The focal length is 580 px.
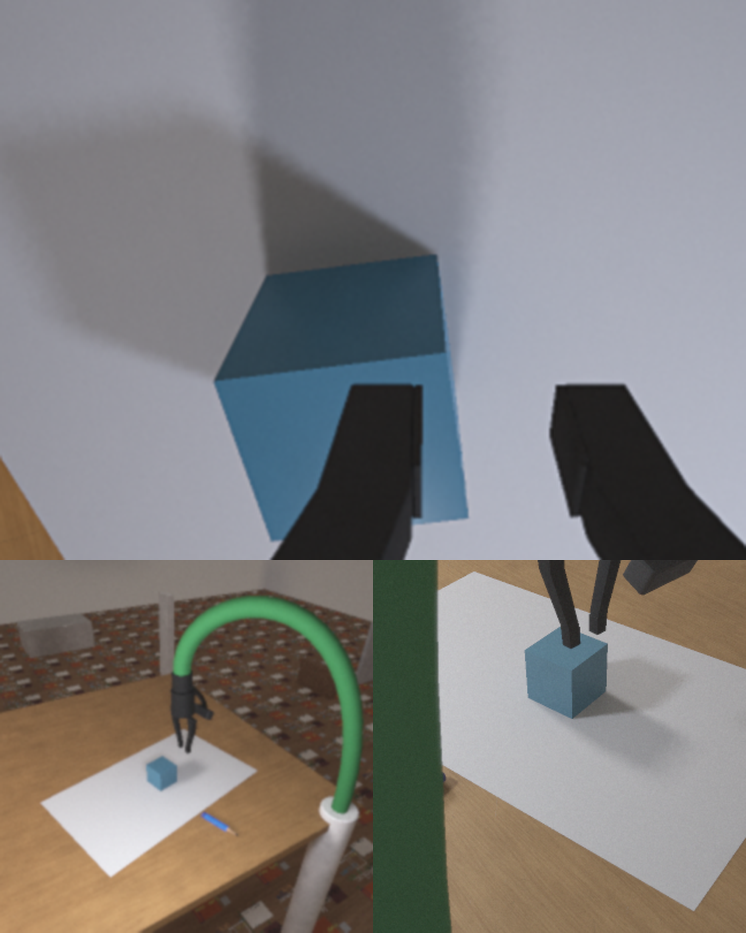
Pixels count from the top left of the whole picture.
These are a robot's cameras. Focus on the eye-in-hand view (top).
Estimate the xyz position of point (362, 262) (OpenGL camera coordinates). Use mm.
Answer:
(-3, 6, -197)

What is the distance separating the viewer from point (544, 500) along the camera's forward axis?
243mm

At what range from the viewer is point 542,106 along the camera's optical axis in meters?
0.17

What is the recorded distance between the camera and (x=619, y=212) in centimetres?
18.3

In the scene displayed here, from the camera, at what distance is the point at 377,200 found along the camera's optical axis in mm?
187

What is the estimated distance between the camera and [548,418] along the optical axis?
0.22 m

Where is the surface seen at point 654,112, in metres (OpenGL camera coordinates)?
(0.086, 0.051, -0.168)

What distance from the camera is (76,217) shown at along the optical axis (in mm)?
197

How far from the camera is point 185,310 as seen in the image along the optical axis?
210 millimetres

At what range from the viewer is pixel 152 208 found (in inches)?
7.61

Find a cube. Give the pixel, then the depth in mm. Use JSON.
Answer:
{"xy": [315, 368], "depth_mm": 147}
